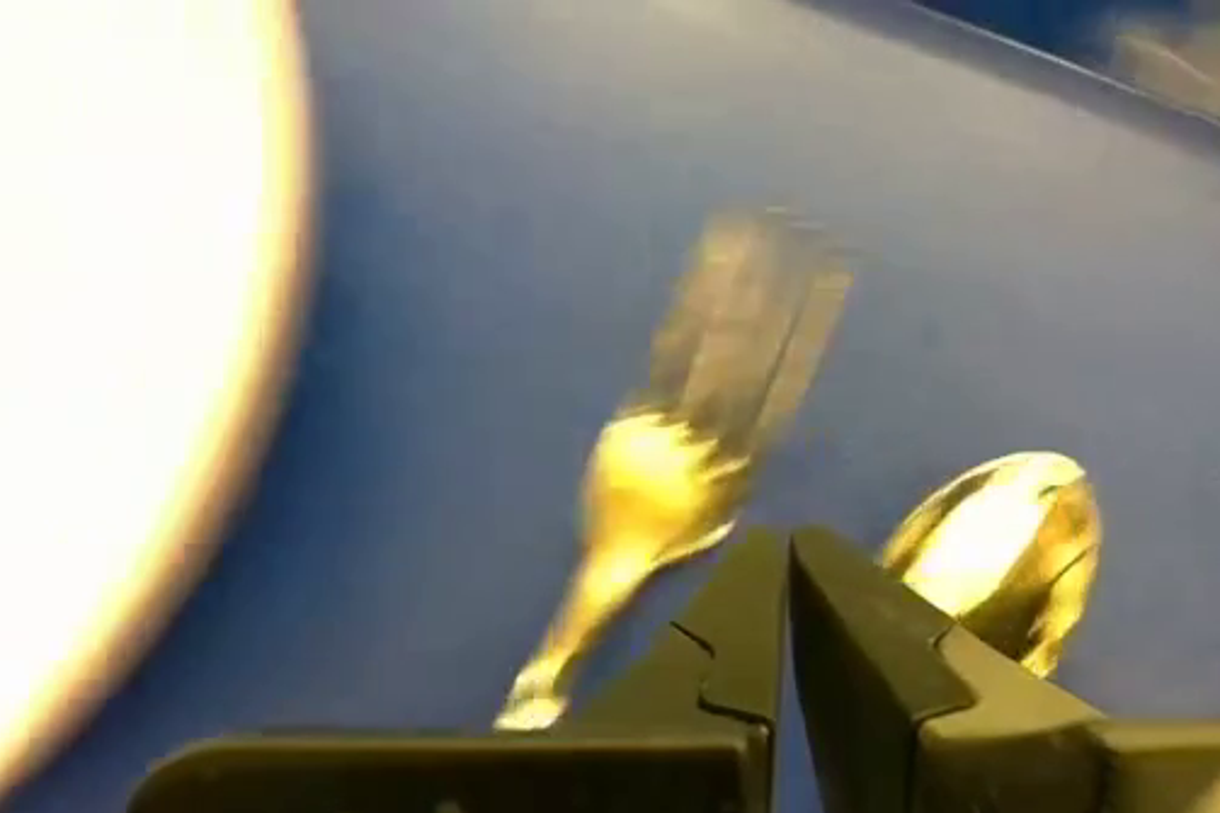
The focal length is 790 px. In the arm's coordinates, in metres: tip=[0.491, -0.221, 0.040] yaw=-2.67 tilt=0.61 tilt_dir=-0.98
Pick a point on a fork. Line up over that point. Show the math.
Fork: pixel (740, 338)
Going straight down, the gripper lands at: (801, 581)
Error right in the image ≈ -0.010 m
Error up in the image ≈ 0.046 m
Image right, in the arm's axes = (cos(yaw), sin(yaw)) = (cos(-2.67), sin(-2.67)) = (-0.891, -0.454)
Image up, in the arm's axes = (-sin(yaw), cos(yaw)) = (0.454, -0.891)
Move = error right * image right + error up * image up = -0.010 * (-0.891, -0.454) + 0.046 * (0.454, -0.891) = (0.030, -0.036) m
Goal = tip + move = (0.491, -0.221) + (0.030, -0.036) = (0.521, -0.257) m
Distance to move = sqrt(0.030^2 + (-0.036)^2) = 0.047 m
Lined up before moving (within 0.02 m)? 0.047 >= 0.02, so no
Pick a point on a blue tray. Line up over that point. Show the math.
Blue tray: pixel (1177, 292)
Going straight down, the gripper lands at: (801, 581)
Error right in the image ≈ 0.074 m
Error up in the image ≈ 0.054 m
Image right, in the arm's axes = (cos(yaw), sin(yaw)) = (cos(-2.67), sin(-2.67)) = (-0.891, -0.454)
Image up, in the arm's axes = (-sin(yaw), cos(yaw)) = (0.454, -0.891)
Move = error right * image right + error up * image up = 0.074 * (-0.891, -0.454) + 0.054 * (0.454, -0.891) = (-0.041, -0.082) m
Goal = tip + move = (0.491, -0.221) + (-0.041, -0.082) = (0.450, -0.303) m
Distance to move = sqrt((-0.041)^2 + (-0.082)^2) = 0.092 m
Lined up before moving (within 0.02 m)? 0.092 >= 0.02, so no
